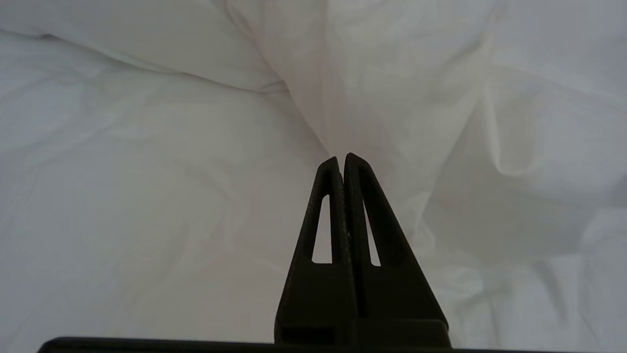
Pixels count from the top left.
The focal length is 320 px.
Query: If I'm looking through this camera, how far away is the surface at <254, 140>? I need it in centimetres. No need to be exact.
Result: 29
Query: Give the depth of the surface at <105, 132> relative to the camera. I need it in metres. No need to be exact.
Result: 0.29
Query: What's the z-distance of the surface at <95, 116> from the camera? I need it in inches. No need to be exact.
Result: 12
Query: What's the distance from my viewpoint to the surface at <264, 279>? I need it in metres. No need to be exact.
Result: 0.22
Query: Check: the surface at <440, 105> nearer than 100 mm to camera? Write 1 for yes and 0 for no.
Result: 0
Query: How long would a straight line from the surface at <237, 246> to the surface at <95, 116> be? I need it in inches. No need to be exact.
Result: 7
